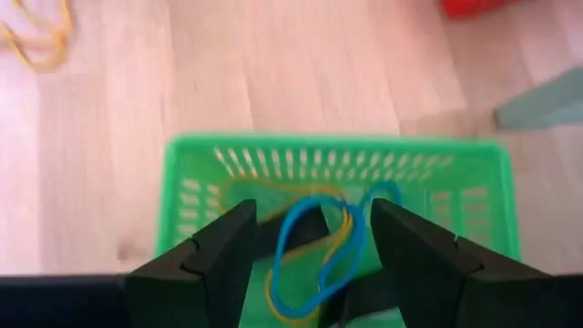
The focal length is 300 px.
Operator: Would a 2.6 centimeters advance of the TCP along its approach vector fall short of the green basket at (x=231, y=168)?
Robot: Yep.
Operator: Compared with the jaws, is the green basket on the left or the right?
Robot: Left.
